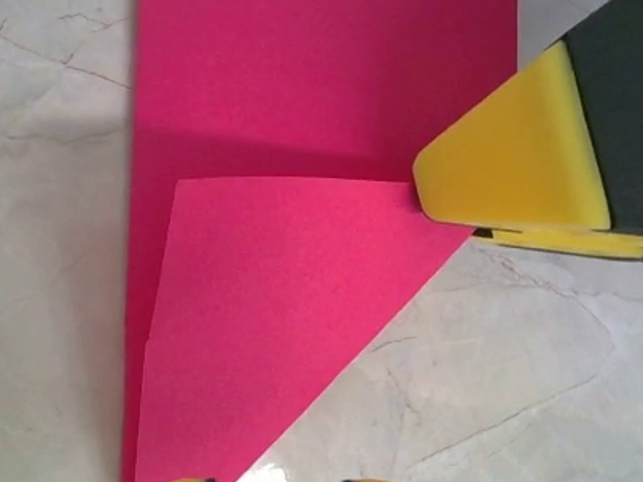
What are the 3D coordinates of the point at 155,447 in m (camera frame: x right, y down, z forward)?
(-0.038, 0.048, 0.139)

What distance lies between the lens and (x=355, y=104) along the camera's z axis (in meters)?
0.183

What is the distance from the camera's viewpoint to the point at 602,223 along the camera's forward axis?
0.376 ft

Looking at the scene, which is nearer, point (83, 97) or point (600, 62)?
point (600, 62)

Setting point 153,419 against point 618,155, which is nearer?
point 618,155

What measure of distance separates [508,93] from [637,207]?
3.2 centimetres

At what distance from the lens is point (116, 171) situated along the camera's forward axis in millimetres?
141

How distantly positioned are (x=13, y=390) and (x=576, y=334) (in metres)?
0.203

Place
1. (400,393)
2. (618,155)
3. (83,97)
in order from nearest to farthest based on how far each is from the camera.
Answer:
(618,155), (83,97), (400,393)

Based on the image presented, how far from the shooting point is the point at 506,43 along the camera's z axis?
224 millimetres

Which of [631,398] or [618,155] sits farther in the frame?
[631,398]

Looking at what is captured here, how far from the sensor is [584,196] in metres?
0.115

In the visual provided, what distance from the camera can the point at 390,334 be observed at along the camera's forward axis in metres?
0.187

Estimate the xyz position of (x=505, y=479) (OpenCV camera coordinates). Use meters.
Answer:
(0.063, 0.081, 0.213)

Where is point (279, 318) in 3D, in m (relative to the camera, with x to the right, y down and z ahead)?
(-0.010, 0.019, 0.152)

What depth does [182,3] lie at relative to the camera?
15.4 cm

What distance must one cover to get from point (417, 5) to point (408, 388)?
119 millimetres

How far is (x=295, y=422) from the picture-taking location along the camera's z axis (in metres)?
0.163

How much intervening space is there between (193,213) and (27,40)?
51mm

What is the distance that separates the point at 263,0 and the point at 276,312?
8.3cm

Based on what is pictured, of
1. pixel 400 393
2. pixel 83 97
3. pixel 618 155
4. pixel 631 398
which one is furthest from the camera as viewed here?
pixel 631 398

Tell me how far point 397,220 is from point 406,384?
57 millimetres

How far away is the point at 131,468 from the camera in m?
0.136
